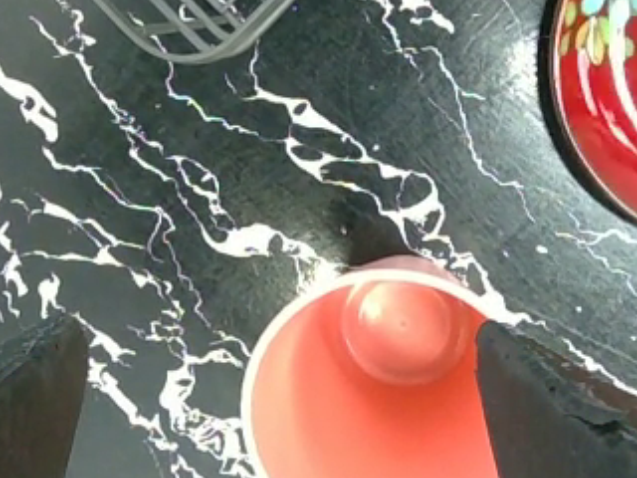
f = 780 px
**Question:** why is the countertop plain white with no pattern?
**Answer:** it isn't plain white, it's black with white marble-like veins.

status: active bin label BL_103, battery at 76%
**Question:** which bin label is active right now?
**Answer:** the active bin label is BL_103.

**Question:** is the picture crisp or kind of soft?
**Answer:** kind of soft and grainy

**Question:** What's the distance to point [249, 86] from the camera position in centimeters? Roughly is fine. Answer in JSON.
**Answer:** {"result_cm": 34}

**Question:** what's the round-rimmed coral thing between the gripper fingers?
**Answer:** it looks like a plastic cup, seen from above.

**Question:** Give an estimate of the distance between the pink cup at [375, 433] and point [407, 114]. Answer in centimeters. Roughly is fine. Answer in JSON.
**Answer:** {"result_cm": 13}

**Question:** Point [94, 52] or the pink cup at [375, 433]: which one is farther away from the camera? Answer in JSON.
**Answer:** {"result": "point [94, 52]"}

